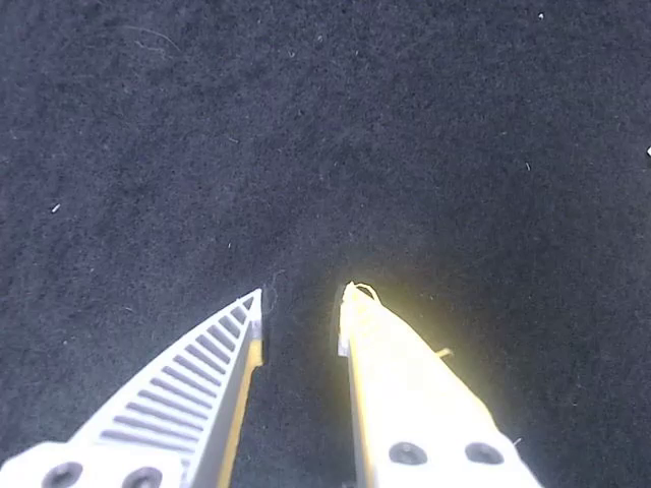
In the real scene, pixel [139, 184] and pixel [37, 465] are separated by 10 centimetres, point to point.
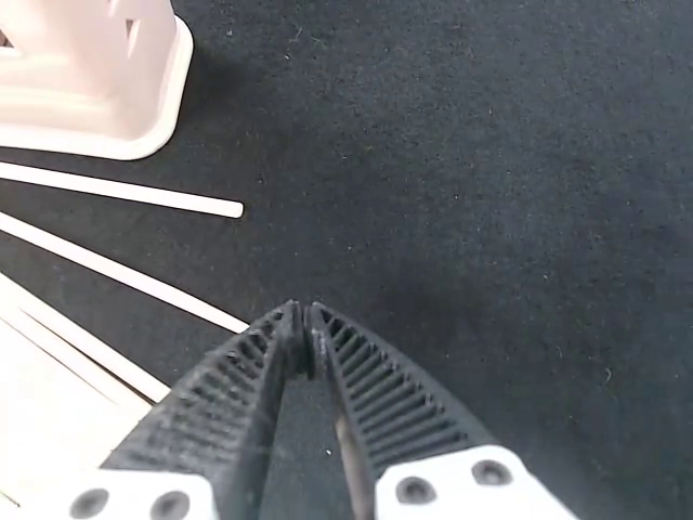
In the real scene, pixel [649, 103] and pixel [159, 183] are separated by 21 centimetres, point to point.
